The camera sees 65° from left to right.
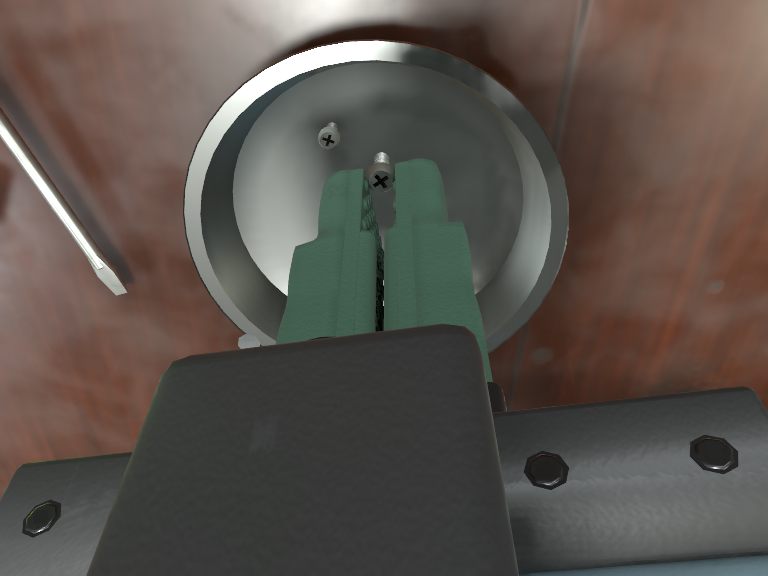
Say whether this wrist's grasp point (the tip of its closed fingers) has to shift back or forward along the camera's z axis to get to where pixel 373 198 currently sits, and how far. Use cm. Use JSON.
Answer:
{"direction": "forward", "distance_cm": 7.1}

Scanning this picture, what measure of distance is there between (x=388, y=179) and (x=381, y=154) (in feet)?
0.04

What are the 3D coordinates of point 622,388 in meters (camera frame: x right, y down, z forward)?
(0.110, 0.047, 0.280)

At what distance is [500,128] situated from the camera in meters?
0.21

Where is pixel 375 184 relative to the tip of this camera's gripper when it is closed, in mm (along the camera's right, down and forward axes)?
(-3, -5, -9)

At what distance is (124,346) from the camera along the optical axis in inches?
10.82

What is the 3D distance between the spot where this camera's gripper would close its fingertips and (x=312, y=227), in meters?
0.08

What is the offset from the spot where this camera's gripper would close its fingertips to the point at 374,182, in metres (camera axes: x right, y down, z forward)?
(-0.004, -0.006, -0.011)

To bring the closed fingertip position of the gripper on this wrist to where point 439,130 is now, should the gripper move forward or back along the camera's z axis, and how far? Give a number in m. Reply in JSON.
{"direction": "forward", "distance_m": 0.055}

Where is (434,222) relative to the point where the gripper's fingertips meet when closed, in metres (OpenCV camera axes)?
(0.009, 0.007, -0.033)

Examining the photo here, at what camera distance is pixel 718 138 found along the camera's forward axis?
21.3 cm

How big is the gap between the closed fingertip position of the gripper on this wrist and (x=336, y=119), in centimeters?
6.9

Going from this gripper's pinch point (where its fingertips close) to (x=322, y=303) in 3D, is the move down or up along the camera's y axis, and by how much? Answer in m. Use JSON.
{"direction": "down", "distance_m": 0.023}

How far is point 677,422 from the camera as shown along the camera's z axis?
6.9 cm

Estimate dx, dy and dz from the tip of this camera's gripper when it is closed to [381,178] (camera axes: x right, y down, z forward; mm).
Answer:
(-2, -6, -11)

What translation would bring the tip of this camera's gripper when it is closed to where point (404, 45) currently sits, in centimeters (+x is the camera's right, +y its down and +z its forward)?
(0.5, -5.0, 1.6)

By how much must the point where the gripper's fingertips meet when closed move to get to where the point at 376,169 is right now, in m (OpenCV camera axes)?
(-0.003, -0.008, -0.012)

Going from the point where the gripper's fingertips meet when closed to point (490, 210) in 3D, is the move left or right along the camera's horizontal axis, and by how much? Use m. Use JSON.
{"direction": "right", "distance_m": 0.039}
